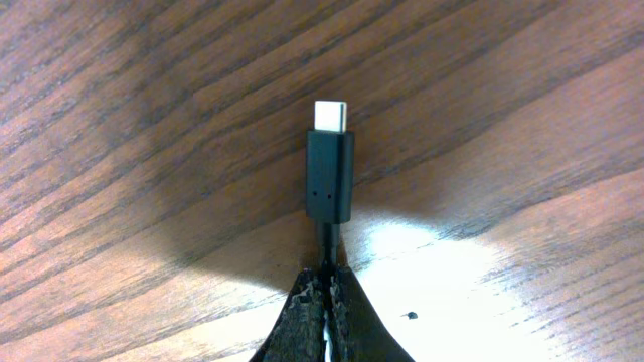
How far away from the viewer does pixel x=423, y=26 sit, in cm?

Maybe 7.2 centimetres.

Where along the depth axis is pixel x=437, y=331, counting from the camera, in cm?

9.9 centimetres, roughly.

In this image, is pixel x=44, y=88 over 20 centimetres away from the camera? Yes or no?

no

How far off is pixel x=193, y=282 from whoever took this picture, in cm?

It's roughly 9.6 centimetres from the lens.

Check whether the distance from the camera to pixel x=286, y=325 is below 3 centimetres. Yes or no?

no

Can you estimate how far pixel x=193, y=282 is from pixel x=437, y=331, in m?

I get 0.075 metres.

